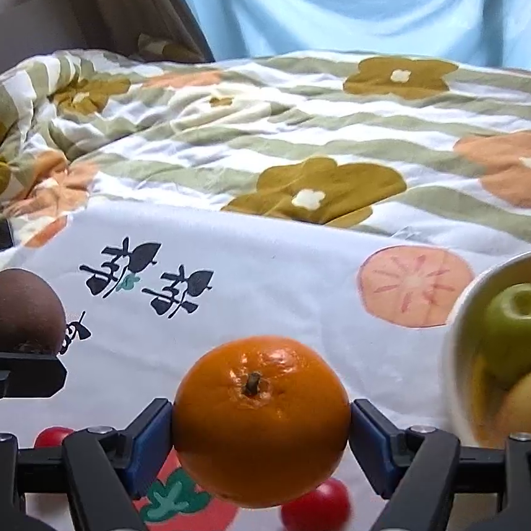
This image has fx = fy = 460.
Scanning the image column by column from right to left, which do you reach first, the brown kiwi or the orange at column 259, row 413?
The orange.

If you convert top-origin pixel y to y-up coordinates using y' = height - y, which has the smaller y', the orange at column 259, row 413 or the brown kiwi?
The orange.

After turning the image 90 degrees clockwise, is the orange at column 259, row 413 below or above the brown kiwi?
Below.

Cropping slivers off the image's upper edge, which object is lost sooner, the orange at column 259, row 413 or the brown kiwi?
The brown kiwi.

